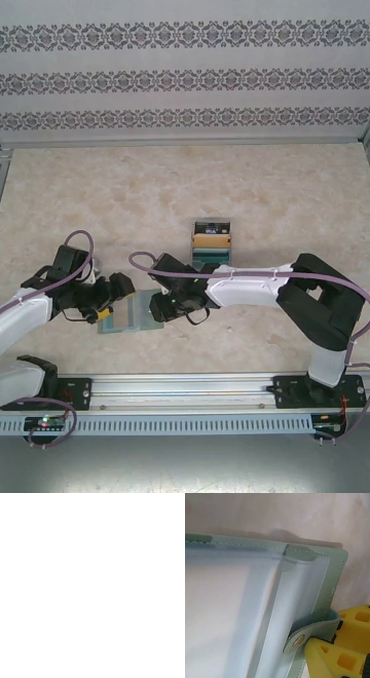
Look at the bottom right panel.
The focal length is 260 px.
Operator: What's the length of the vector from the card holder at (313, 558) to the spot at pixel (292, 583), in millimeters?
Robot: 20 millimeters.
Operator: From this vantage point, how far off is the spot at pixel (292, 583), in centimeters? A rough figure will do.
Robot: 14 centimeters.
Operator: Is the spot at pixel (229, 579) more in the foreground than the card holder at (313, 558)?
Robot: Yes.
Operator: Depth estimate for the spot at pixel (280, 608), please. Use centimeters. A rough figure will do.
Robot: 14 centimeters.
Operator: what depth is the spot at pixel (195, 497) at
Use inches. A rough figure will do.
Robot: 3 inches.
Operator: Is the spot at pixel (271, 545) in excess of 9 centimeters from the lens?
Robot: Yes.
